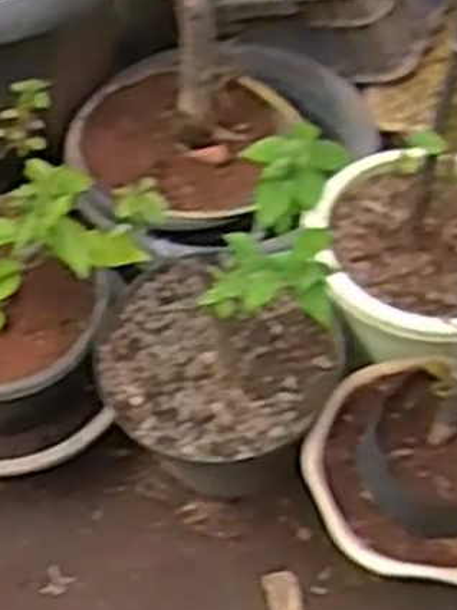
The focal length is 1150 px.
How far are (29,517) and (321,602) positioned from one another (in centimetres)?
35.8

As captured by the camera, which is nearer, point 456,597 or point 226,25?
point 456,597

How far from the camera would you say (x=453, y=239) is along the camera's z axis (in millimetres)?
1302

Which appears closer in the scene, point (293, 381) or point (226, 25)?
point (293, 381)

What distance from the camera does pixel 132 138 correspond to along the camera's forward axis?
1.486 metres

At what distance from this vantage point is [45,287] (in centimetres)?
131.5

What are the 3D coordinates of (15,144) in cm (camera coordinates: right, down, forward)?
(-21.7, -16.3, 115.8)

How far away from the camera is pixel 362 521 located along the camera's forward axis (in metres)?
1.198

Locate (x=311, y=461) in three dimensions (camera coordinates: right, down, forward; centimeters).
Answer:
(8.7, 16.7, 123.1)

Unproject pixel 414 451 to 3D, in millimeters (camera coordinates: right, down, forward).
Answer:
(188, 148, 1180)

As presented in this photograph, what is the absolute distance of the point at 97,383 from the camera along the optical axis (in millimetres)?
1303

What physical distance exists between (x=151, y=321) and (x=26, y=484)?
10.13 inches

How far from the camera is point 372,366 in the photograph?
4.213 feet

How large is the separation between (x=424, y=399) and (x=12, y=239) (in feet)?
1.484

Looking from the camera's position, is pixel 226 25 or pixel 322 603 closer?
pixel 322 603

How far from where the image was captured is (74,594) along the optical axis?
1.336 meters

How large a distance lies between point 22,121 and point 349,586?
2.122 ft

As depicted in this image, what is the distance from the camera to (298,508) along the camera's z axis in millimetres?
1372

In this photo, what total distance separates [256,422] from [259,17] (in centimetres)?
54.6

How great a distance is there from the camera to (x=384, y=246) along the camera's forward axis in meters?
1.303

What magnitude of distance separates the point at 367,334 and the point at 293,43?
0.448m
